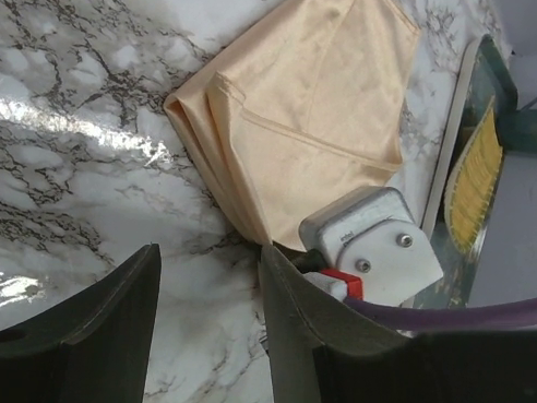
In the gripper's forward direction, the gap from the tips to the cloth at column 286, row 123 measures 18.4 cm.
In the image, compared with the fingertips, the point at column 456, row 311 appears lower.
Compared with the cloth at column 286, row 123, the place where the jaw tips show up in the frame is lower.
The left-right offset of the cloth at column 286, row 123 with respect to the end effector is 5.3 cm right.
